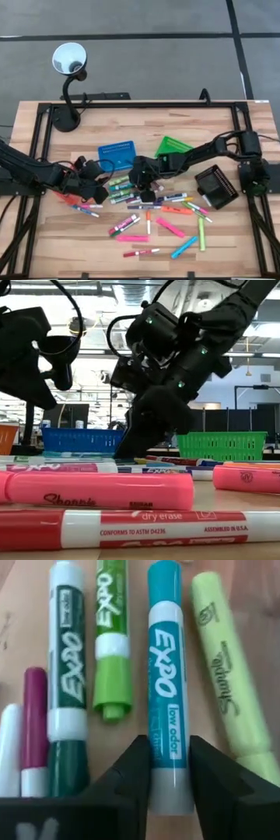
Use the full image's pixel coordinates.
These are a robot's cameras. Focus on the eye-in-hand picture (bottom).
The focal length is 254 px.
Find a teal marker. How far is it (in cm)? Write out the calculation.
Pixel: (164, 676)
Endpoints: (147, 688), (185, 687)
Span in the image = √((185 − 147)² + (688 − 687)²) = 38 px
True span ≈ 1.6 cm
Depth = focal length × true span ÷ span in the image = 254 × 1.6 ÷ 38 = 10.7 cm
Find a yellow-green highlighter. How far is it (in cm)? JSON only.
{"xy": [233, 687], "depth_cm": 11.2}
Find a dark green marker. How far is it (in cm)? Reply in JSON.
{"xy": [67, 676], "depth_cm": 10.9}
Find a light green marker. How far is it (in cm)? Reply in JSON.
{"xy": [109, 645], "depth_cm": 11.4}
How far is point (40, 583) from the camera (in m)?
0.148
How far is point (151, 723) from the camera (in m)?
0.103
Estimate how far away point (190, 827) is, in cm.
10.8
